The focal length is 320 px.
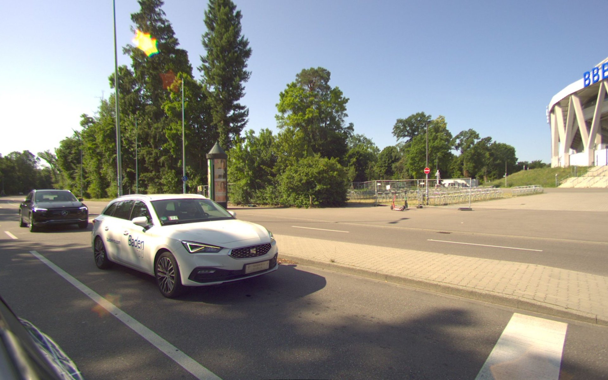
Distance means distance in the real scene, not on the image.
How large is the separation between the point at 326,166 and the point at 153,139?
2969 cm

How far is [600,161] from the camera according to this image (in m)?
65.4

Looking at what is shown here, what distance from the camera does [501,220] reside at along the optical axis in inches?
588

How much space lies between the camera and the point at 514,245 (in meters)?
8.82

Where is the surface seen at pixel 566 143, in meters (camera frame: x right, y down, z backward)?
(64.06, -10.59, -75.74)

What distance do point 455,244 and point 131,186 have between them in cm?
5398

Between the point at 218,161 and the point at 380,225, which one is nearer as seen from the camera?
the point at 380,225

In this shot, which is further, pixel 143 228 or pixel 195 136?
pixel 195 136

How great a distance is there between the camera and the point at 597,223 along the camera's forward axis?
13134 mm

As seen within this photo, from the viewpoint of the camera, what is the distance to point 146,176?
44.3m

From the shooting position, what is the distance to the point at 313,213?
21213 mm

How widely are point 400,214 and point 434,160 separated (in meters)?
60.4

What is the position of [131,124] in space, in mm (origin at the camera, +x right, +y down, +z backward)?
(-25295, -9443, -47569)

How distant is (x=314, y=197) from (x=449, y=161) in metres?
61.2

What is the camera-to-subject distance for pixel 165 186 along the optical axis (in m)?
41.2

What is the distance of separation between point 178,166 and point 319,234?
1368 inches

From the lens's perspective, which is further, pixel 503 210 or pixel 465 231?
pixel 503 210

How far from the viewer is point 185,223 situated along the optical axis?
196 inches

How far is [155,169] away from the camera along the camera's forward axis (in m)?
45.3

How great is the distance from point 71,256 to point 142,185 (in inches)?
1815

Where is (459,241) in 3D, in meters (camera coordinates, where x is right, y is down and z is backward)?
(4.90, 1.56, -9.67)

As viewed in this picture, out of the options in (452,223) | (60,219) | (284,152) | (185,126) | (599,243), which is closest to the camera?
(599,243)

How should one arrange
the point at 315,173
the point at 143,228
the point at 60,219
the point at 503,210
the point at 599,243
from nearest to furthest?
the point at 143,228, the point at 599,243, the point at 60,219, the point at 503,210, the point at 315,173
